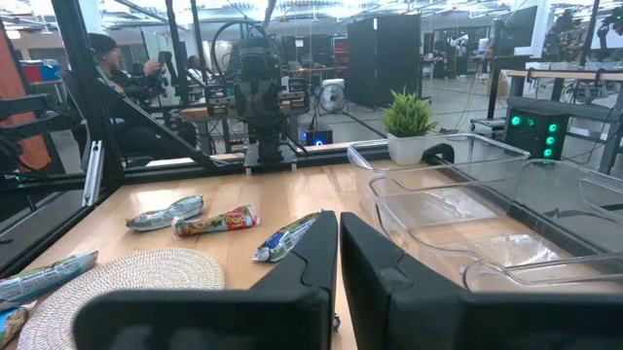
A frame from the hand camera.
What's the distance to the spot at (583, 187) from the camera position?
Roughly 0.416 m.
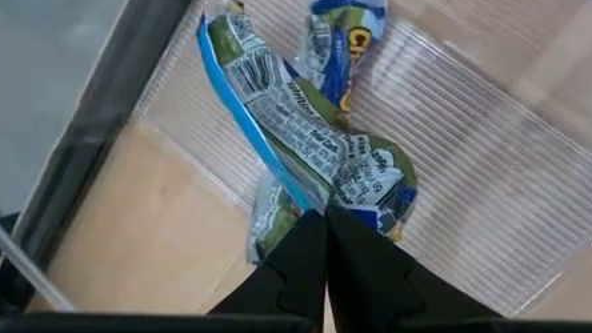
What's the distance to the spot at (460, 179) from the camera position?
Roughly 0.189 m.
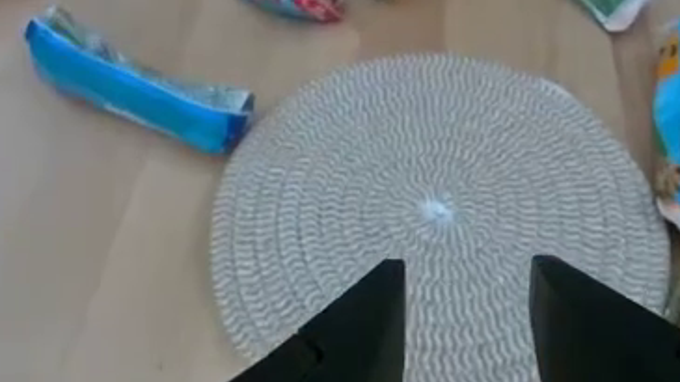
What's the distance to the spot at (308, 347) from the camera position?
Roughly 0.070 m.
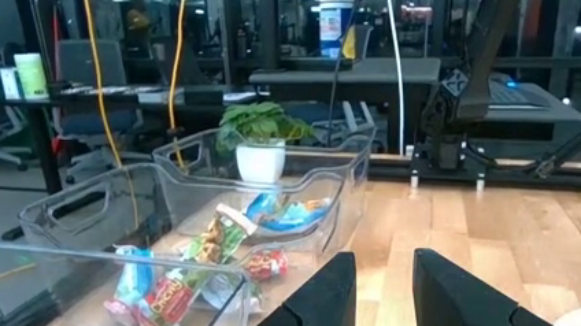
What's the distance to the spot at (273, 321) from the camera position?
Roughly 0.068 m.
